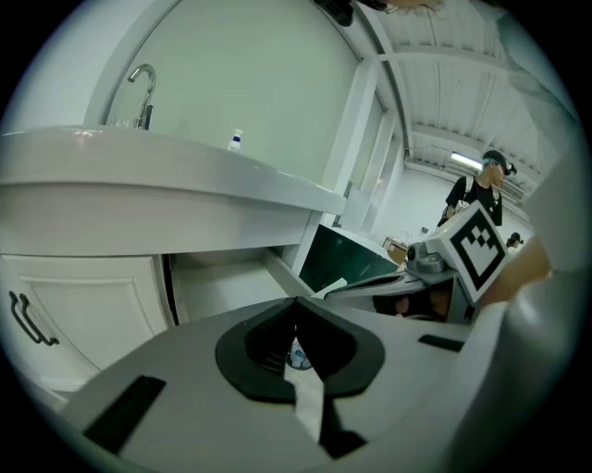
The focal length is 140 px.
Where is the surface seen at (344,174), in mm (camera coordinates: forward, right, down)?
(1125, 439, -527)

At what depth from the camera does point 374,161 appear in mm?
1620

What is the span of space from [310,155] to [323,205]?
2.969 feet

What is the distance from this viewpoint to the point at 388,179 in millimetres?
2112

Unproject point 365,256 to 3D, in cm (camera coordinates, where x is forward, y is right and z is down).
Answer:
(43.0, 23.7, 7.4)

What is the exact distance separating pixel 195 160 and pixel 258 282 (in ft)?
0.962

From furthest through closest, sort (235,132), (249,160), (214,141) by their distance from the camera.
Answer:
(214,141), (235,132), (249,160)

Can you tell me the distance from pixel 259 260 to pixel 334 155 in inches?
44.77

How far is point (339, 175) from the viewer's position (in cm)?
109.9

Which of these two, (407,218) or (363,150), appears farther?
(407,218)

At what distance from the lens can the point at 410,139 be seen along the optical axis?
1876 millimetres

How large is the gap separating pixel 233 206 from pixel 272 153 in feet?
2.457

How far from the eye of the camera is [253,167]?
0.139 m

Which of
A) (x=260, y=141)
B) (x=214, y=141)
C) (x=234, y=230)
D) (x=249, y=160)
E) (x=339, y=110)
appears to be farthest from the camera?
(x=339, y=110)

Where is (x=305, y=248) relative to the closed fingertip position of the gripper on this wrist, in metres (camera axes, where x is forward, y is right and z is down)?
(0.242, 0.021, -0.018)

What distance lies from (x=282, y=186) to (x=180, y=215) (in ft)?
0.426

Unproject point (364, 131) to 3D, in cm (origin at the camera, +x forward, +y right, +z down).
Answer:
(133.5, 84.1, -122.7)

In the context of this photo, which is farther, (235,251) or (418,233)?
(418,233)

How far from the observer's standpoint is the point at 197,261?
10.42 inches

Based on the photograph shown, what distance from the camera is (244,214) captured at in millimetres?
196

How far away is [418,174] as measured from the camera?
256.0 cm

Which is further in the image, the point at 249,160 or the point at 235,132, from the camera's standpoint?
the point at 235,132

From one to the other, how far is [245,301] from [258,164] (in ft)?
0.847

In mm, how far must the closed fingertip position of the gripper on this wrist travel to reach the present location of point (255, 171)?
136

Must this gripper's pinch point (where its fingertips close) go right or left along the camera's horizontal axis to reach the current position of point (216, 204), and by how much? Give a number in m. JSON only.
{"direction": "left", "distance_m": 0.105}

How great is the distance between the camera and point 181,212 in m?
0.134

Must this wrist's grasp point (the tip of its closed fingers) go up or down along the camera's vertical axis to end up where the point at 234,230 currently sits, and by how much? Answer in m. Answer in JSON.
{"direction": "up", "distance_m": 0.059}
